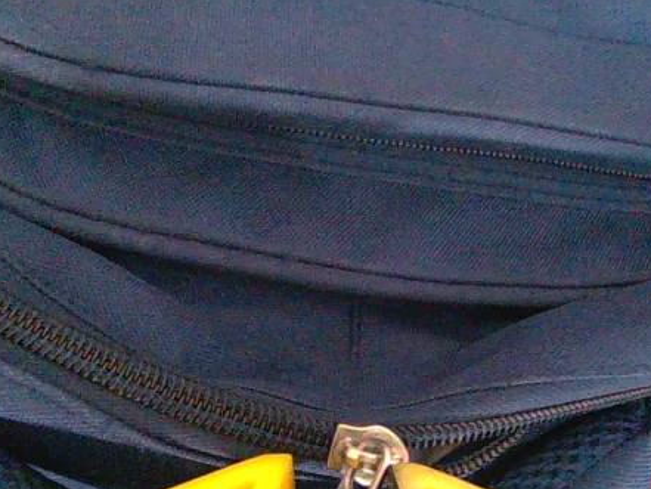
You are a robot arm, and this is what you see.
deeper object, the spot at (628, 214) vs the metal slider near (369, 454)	the spot at (628, 214)
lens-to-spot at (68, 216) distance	0.125 m
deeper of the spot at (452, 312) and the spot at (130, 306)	the spot at (452, 312)
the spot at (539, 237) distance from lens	0.135 m
